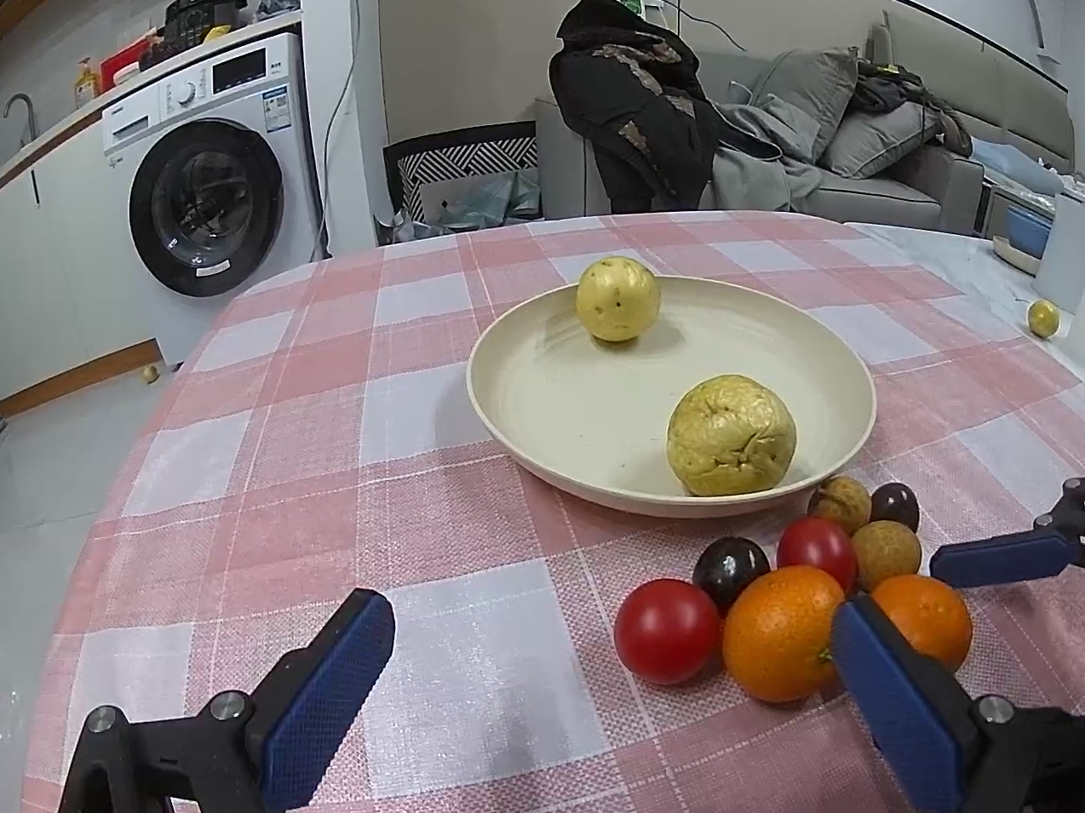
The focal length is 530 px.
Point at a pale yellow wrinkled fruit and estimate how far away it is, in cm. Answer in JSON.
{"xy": [731, 433], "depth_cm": 17.6}
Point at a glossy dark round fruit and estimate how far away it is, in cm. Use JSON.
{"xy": [731, 563], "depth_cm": 16.0}
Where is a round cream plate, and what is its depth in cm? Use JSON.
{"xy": [580, 410], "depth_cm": 25.0}
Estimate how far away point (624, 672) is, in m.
0.153
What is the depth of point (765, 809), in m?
0.116
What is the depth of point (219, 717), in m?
0.057
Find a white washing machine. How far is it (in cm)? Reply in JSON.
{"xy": [210, 152], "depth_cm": 89.3}
